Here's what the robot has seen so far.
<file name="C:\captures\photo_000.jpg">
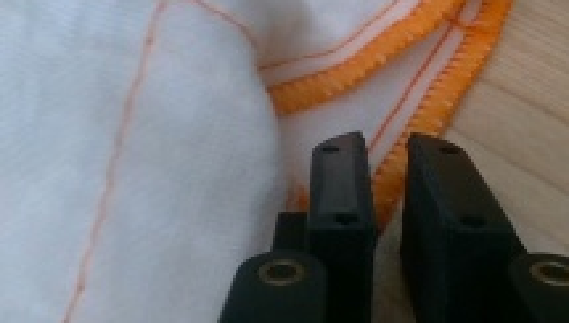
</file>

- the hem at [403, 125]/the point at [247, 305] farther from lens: hem at [403, 125]
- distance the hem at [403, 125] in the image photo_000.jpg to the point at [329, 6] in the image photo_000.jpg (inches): 1.2
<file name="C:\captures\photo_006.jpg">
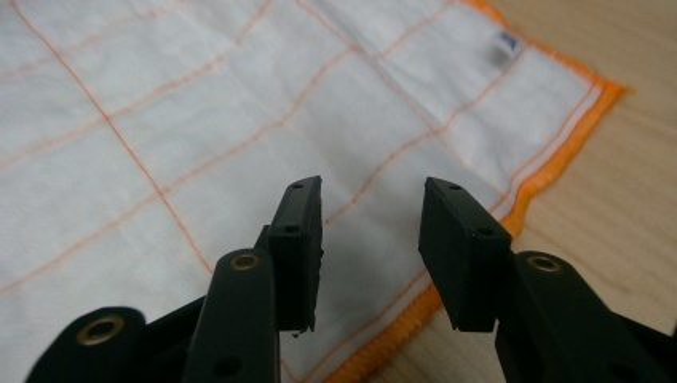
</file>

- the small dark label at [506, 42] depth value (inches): 6.8
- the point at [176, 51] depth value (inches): 6.2
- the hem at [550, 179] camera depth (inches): 5.4
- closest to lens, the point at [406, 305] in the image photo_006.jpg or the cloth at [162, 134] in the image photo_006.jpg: point at [406, 305] in the image photo_006.jpg
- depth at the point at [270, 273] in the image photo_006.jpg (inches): 2.5
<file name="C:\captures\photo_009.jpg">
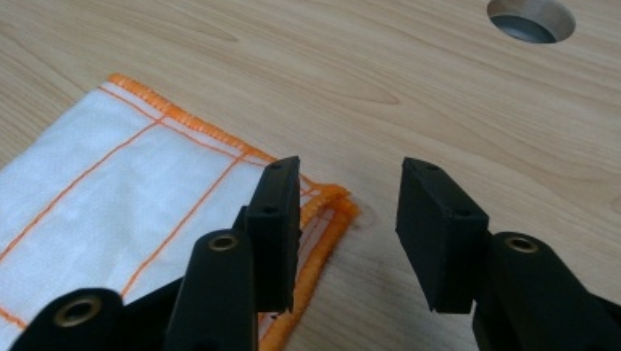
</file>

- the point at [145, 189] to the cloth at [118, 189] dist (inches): 0.4
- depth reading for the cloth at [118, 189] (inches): 5.3
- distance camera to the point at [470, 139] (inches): 6.4
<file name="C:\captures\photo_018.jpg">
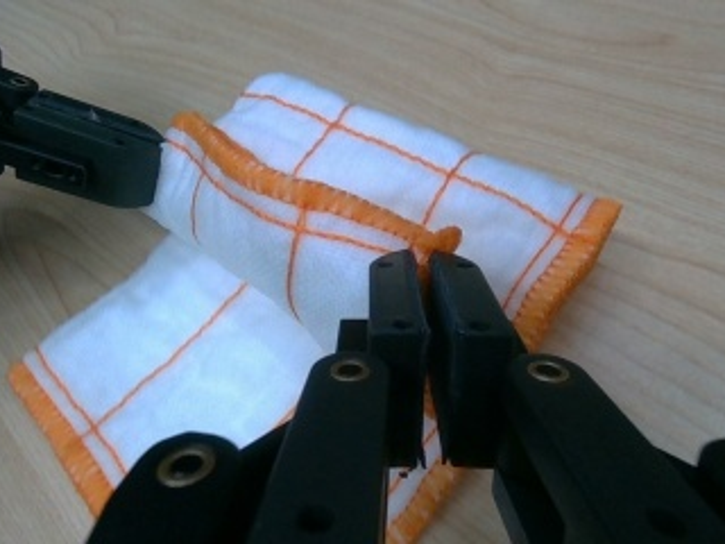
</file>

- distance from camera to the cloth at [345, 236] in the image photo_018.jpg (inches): 4.0
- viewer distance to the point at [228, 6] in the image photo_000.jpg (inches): 3.9
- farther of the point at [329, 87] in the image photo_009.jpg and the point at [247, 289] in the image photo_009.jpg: point at [329, 87] in the image photo_009.jpg
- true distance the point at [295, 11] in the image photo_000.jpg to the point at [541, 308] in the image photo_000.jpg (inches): 3.0
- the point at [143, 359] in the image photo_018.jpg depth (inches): 6.5
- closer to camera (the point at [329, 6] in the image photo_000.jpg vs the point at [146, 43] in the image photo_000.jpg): point at [146, 43] in the image photo_000.jpg
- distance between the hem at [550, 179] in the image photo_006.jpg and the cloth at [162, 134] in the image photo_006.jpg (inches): 6.1
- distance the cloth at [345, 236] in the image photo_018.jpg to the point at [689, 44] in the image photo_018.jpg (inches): 7.2
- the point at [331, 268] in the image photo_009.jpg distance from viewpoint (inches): 5.2
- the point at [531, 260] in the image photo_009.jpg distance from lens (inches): 2.5
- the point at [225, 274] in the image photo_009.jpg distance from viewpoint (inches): 2.4
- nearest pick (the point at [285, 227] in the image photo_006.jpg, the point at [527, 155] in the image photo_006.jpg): point at [285, 227] in the image photo_006.jpg
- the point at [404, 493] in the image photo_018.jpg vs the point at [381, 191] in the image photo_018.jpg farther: point at [381, 191] in the image photo_018.jpg
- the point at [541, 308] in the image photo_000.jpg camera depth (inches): 2.4
